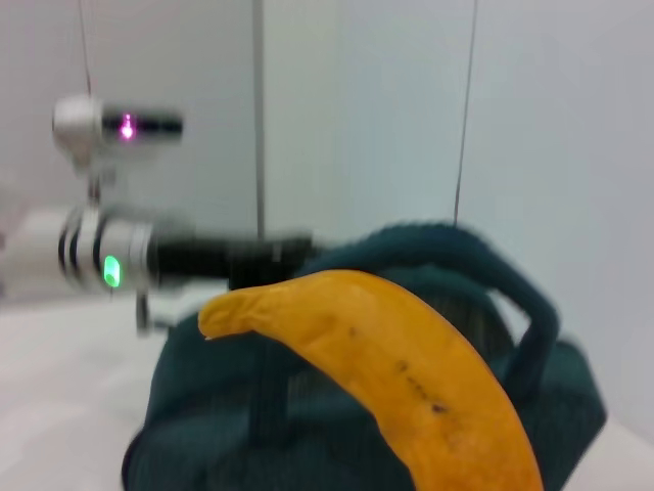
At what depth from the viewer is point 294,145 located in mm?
1090

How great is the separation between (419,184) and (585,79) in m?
0.275

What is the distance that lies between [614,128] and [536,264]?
0.158 m

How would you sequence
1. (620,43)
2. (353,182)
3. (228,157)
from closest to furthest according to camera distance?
(620,43)
(353,182)
(228,157)

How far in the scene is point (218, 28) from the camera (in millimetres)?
1141

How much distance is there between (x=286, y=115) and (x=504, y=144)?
0.550 meters

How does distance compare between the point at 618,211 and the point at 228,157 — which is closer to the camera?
the point at 618,211

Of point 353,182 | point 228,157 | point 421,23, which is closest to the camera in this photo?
point 421,23

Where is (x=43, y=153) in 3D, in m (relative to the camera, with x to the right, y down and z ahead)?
(-0.517, -0.167, 1.112)

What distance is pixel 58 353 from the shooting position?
0.634 m

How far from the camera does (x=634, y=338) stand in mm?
529

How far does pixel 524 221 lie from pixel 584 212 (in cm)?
7.3

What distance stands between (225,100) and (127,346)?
0.660 metres

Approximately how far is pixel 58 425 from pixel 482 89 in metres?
0.508

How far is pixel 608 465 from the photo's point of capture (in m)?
0.525

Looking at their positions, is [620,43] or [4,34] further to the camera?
[4,34]

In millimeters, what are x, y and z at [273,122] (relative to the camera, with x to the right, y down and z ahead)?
(-113, -233, 1153)

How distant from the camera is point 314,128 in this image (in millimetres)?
1010

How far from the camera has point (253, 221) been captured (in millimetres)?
1288

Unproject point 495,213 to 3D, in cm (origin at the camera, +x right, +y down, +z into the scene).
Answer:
(17.0, -3.6, 65.3)

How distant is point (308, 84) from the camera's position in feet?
3.286

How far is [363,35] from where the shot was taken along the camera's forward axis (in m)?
0.829
